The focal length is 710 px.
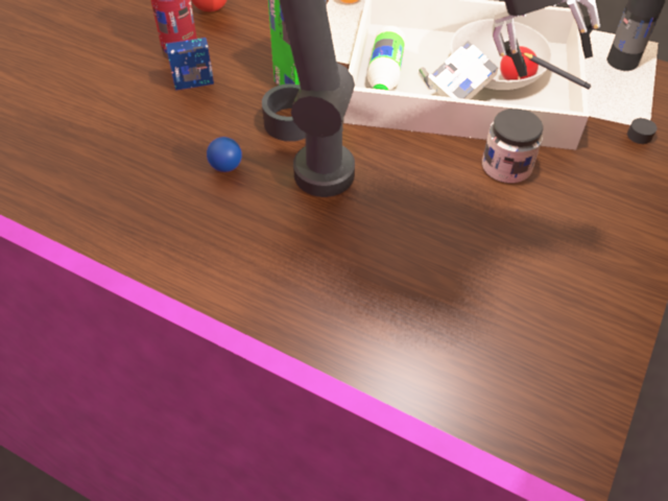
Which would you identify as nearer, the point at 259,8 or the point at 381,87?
the point at 381,87

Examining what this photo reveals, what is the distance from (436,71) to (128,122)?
544 millimetres

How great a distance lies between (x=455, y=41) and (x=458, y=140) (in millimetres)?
222

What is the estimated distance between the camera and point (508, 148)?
3.608ft

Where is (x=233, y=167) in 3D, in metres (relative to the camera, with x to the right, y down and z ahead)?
(-0.163, -0.135, 1.150)

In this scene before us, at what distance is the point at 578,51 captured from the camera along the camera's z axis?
1.25 meters

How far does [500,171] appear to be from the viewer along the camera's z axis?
3.740ft

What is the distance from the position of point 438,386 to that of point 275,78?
666 millimetres

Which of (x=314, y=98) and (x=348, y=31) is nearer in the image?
(x=314, y=98)

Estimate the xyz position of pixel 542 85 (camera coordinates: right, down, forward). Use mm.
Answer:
(384, -305, 1307)

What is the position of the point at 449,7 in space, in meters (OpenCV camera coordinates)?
(0.222, -0.466, 1.363)

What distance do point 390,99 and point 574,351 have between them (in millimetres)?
505

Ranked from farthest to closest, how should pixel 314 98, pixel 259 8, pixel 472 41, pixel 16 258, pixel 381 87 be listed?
pixel 259 8 > pixel 472 41 > pixel 381 87 > pixel 314 98 > pixel 16 258

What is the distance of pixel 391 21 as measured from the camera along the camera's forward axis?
1.41m

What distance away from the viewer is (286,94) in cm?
124.3

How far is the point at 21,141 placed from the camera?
3.986 feet

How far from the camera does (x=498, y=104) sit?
1164 mm

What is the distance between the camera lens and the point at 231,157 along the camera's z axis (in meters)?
1.13

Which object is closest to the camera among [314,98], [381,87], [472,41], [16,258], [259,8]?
[16,258]

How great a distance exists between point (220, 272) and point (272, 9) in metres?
0.46

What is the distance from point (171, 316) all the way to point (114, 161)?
2.062ft

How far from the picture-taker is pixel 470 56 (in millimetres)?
1217

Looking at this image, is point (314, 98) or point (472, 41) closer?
point (314, 98)
